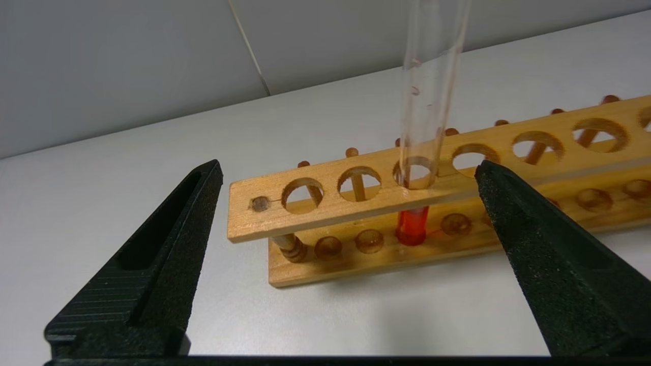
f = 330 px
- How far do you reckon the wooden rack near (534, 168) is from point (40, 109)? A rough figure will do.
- 469 millimeters
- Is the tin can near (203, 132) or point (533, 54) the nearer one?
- No tin can in view, so I can't say.
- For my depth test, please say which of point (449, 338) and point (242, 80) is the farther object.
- Point (242, 80)
